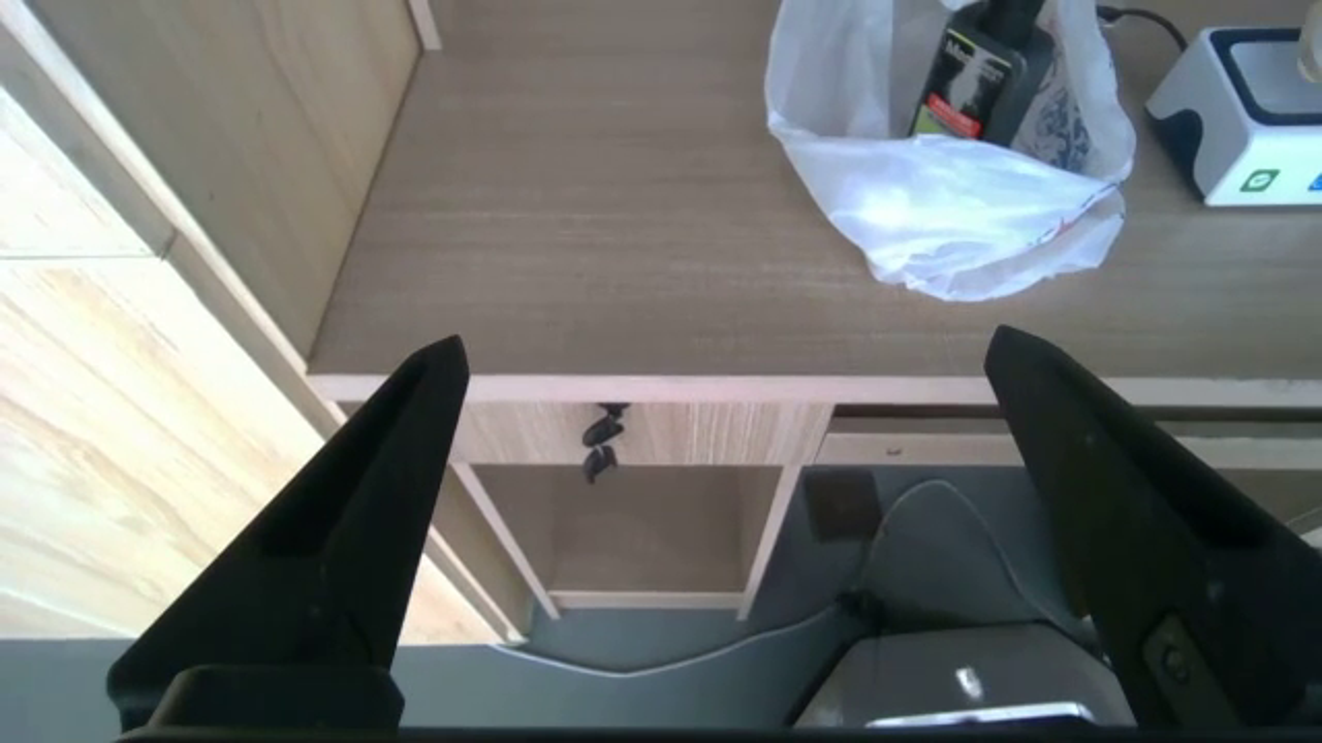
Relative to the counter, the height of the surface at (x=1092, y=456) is 234 mm.
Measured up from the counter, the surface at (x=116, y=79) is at 168 mm.
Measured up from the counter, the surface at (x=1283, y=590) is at 248 mm.
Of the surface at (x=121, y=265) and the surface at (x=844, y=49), the surface at (x=844, y=49) is lower.
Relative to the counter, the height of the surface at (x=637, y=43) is 0 mm.
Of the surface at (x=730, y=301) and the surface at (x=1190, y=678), the surface at (x=730, y=301) is lower.
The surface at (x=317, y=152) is 58 mm above the counter.
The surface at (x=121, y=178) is 138 mm above the counter.
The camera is 321 mm above the counter.
